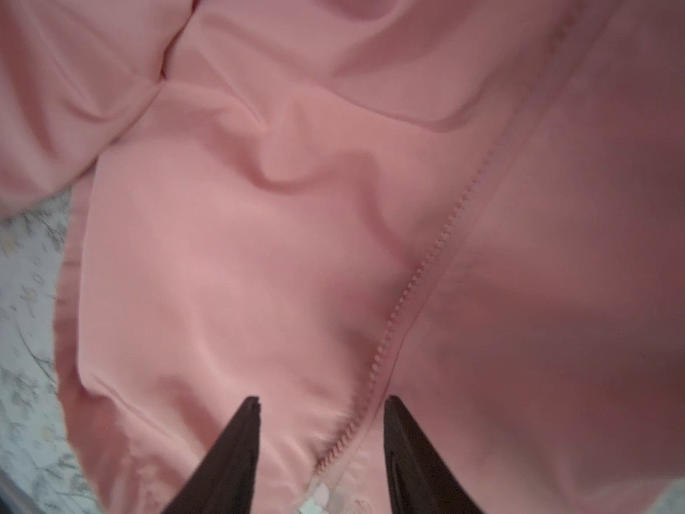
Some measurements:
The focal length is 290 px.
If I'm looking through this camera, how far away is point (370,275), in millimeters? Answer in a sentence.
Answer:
From the viewpoint of this photo, point (370,275) is 127 millimetres away.
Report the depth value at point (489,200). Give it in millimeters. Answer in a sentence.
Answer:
The camera sees point (489,200) at a depth of 117 millimetres.
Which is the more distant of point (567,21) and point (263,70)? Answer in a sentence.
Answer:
For point (567,21) versus point (263,70), the deeper object is point (263,70).
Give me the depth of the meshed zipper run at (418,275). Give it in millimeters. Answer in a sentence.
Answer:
Looking through the camera, the meshed zipper run at (418,275) is about 126 millimetres away.
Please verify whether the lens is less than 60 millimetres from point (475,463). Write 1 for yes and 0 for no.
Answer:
0
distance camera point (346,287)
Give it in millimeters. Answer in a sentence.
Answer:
In camera coordinates, point (346,287) has a depth of 128 millimetres.
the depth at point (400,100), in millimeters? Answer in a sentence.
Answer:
The estimated depth of point (400,100) from the camera is 114 millimetres.
